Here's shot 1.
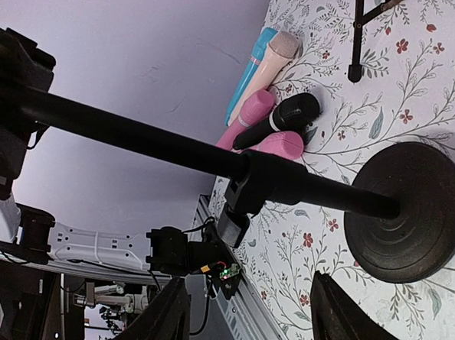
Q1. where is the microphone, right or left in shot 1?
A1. right

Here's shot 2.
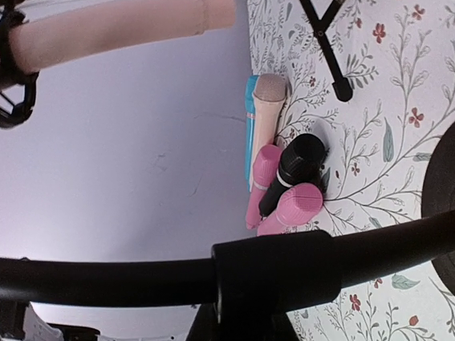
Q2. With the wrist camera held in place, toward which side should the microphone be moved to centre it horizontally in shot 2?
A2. left

